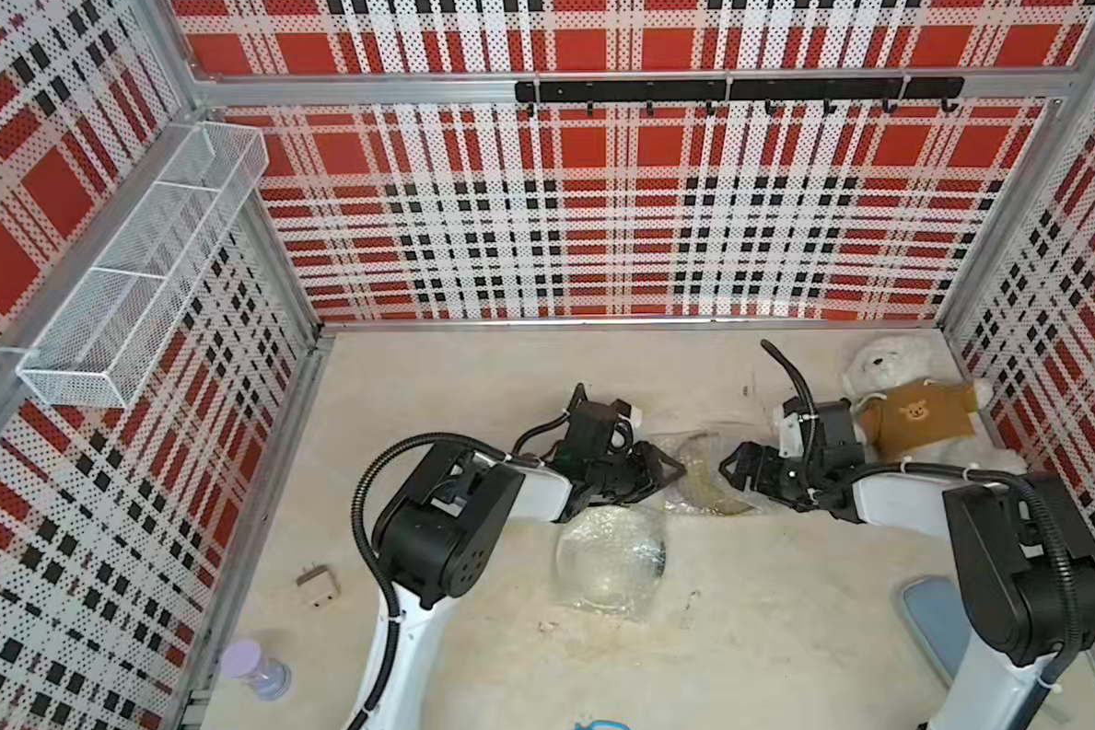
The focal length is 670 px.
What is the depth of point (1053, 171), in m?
0.994
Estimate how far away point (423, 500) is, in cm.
61.1
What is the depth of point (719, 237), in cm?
115.8
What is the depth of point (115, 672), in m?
0.778
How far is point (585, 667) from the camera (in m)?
0.853
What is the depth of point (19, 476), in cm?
65.4
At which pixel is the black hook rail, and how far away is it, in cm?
(889, 92), 90.3 cm
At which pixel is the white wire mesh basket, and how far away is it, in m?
(95, 350), 0.694 m
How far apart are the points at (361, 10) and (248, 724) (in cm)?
89.1
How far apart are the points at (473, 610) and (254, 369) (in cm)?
55.2
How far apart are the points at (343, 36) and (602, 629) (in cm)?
83.9
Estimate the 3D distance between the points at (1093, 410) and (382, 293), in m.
1.138
